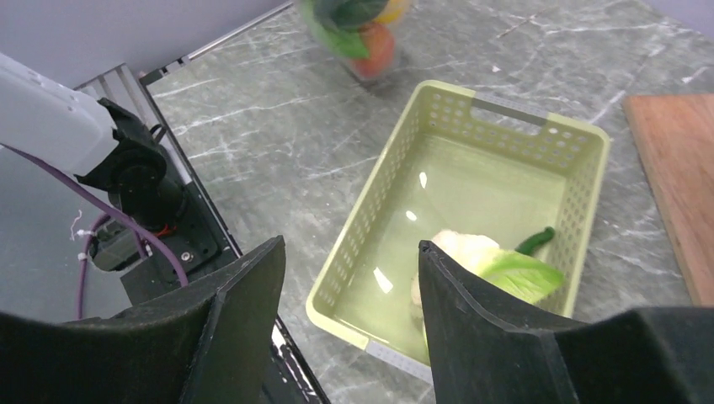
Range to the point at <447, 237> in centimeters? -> 34.7
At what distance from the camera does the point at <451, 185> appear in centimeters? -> 45.1
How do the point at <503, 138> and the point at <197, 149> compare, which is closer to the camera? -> point at <503, 138>
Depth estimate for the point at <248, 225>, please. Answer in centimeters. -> 45.3
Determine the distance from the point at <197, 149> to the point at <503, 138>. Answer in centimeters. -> 40.7
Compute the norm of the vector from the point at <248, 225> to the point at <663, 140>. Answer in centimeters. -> 52.0
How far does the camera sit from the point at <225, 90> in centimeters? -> 55.6
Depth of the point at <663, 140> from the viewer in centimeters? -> 44.2
